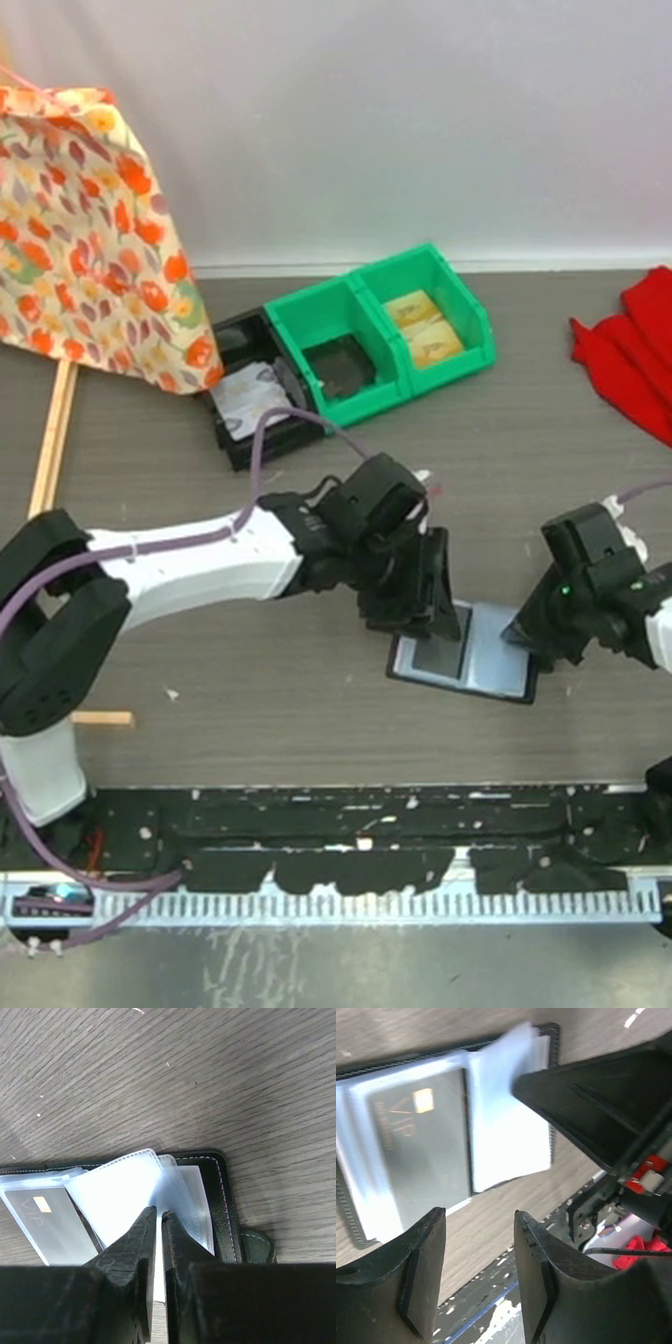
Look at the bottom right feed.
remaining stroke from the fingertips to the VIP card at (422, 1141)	4 cm
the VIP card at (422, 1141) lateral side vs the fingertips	left
